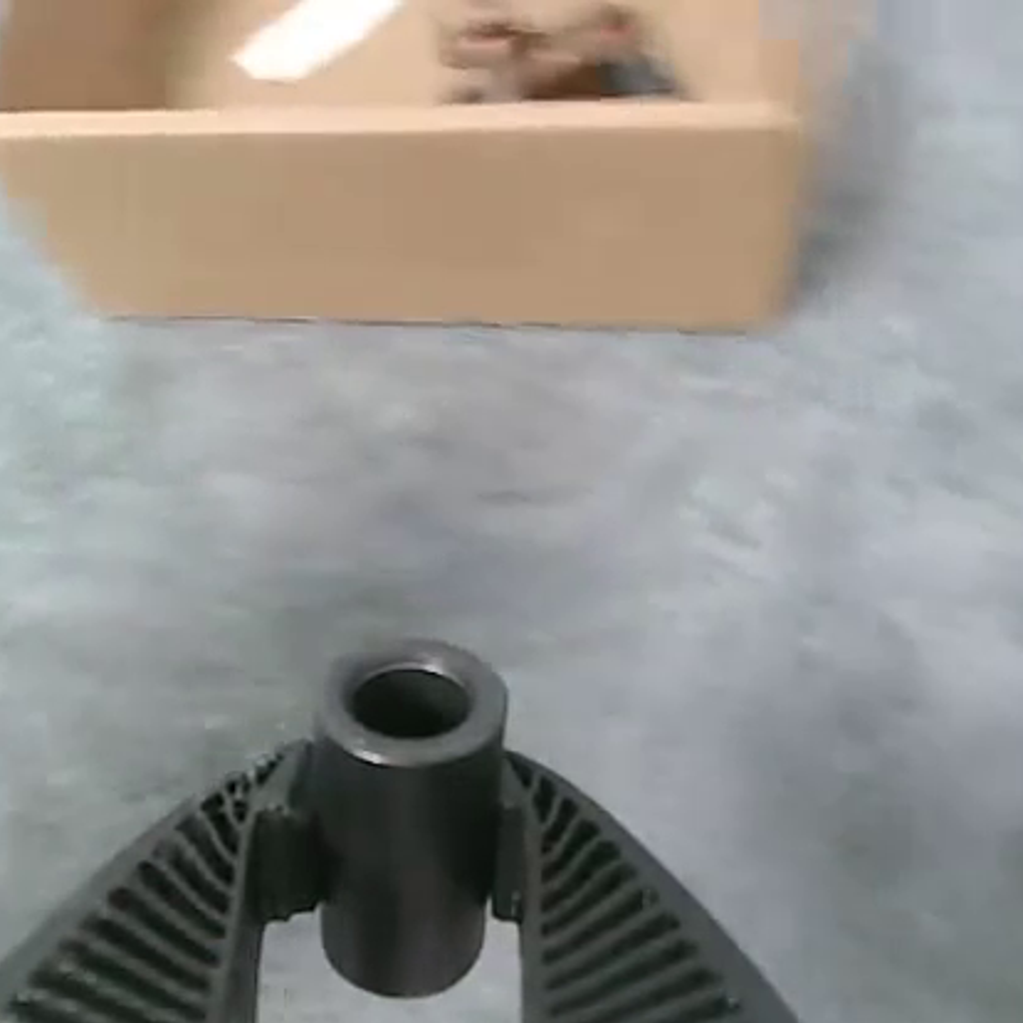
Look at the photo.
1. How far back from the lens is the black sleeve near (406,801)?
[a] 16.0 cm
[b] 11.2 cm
b
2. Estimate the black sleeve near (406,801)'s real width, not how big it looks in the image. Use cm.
2.3 cm.
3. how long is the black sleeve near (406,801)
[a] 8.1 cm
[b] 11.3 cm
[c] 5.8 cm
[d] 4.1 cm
d
